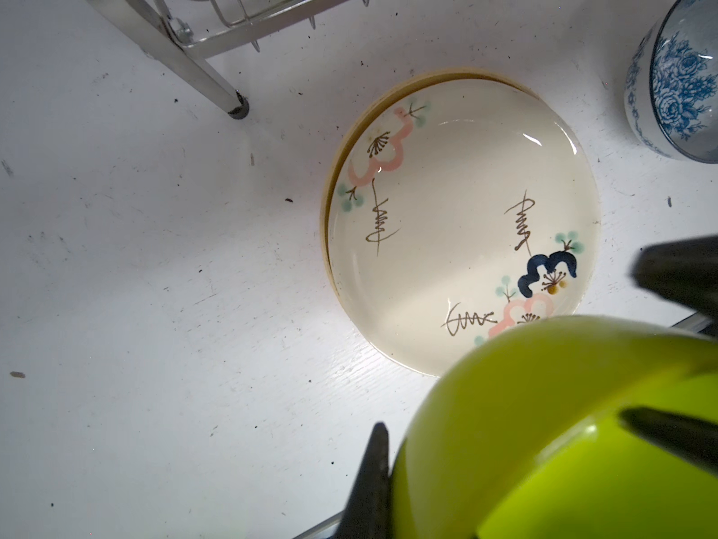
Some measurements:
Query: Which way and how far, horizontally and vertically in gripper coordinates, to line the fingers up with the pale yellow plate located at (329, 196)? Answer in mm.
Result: 45 millimeters to the left, 35 millimeters up
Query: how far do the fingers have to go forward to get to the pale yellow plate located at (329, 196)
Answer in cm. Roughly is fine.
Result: Approximately 14 centimeters
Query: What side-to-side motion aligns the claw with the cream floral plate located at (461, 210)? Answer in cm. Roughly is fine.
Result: 5 centimeters to the right
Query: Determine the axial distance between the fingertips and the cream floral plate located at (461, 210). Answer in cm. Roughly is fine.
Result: Approximately 16 centimeters
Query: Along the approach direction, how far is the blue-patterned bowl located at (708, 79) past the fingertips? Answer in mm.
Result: Approximately 227 millimeters
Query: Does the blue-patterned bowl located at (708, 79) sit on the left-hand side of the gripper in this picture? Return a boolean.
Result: False
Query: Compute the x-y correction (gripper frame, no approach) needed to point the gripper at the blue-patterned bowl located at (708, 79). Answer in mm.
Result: 262 millimeters to the right, 103 millimeters up
